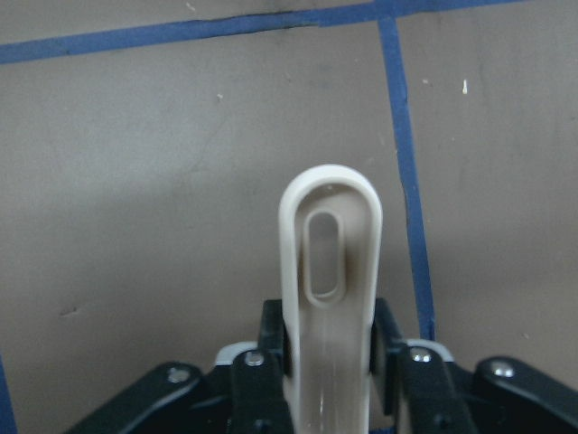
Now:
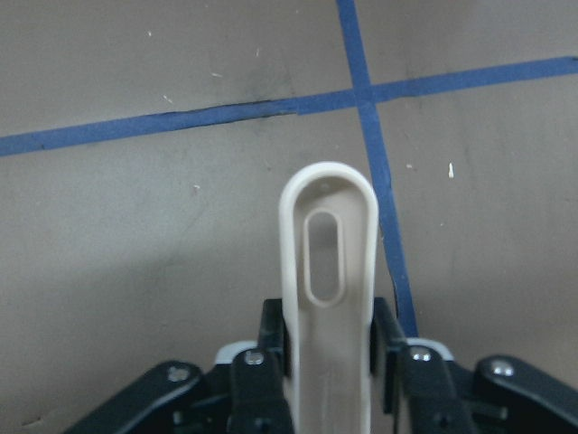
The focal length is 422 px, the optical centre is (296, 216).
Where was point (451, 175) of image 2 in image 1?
[464, 91]
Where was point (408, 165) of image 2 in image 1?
[424, 81]
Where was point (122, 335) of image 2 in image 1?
[150, 236]
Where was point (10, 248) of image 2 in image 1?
[40, 151]
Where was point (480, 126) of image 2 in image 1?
[496, 43]
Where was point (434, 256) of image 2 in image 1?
[445, 169]
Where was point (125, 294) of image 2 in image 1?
[152, 198]
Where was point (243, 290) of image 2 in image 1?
[264, 197]
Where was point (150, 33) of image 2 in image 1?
out of view
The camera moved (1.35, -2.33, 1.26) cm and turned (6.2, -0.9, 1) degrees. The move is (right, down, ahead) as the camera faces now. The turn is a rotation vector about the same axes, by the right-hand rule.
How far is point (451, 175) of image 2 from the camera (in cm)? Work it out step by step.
In image 1: (464, 91)
Lens distortion: small
With the camera's turn undone = (464, 91) rotated by (-6.2, 0.9, -1) degrees = (465, 136)
Disparity in y = 136 − 175 = -39 px
Pixels from centre = 136 − 216 = -80 px
Depth = (focal length × move down − pixels from centre × move ahead) ÷ disparity = (422 × (-2.33) − (-80) × 1.26) ÷ (-39) = (-983.26 − (-100.8)) ÷ (-39) = -882.46 ÷ (-39) = 22.6 cm
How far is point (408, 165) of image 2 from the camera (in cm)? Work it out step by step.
In image 1: (424, 81)
Lens distortion: small
With the camera's turn undone = (424, 81) rotated by (-6.2, 0.9, -1) degrees = (426, 127)
Disparity in y = 127 − 165 = -38 px
Pixels from centre = 127 − 216 = -89 px
Depth = (focal length × move down − pixels from centre × move ahead) ÷ disparity = (422 × (-2.33) − (-89) × 1.26) ÷ (-38) = (-983.26 − (-112.14)) ÷ (-38) = -871.12 ÷ (-38) = 22.9 cm
